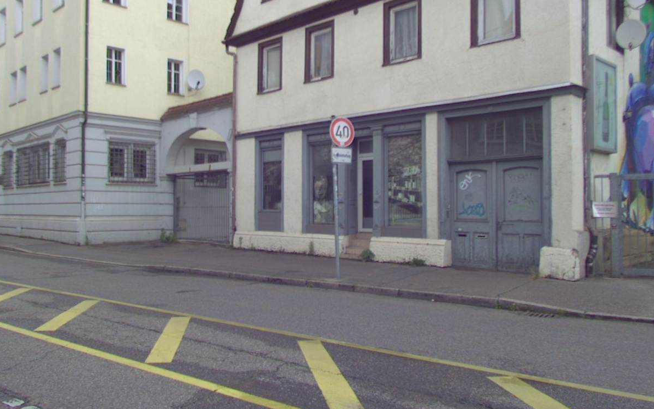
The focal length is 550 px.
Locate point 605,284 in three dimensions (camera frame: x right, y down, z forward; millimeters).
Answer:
(5011, 1399, 10671)

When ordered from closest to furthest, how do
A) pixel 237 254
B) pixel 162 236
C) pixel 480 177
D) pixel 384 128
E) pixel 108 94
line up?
pixel 480 177
pixel 384 128
pixel 237 254
pixel 108 94
pixel 162 236

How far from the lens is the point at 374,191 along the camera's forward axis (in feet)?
45.7

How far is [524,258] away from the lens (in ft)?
39.0

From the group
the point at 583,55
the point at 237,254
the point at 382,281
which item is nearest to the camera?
the point at 382,281

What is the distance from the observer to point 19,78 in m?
21.7

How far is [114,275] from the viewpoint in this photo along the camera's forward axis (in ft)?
39.9

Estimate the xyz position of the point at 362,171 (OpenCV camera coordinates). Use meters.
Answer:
(0.92, -0.86, 15.01)

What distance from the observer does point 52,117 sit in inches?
758

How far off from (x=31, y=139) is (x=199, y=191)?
7105mm

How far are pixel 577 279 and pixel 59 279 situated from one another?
10.1 m

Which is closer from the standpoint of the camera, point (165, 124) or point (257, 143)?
point (257, 143)

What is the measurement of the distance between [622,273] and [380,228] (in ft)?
16.7

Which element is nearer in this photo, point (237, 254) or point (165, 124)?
point (237, 254)

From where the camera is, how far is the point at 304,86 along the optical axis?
1548cm

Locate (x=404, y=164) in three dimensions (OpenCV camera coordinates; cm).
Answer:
(186, -94, 1373)

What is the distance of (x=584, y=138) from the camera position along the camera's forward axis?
37.7 feet

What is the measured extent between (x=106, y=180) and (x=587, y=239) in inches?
591

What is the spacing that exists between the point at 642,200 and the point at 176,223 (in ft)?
48.7

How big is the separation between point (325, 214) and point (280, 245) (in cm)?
167

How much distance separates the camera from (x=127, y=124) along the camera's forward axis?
1939cm

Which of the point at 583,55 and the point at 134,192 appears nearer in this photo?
the point at 583,55

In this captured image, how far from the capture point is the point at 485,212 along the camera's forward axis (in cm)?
1250
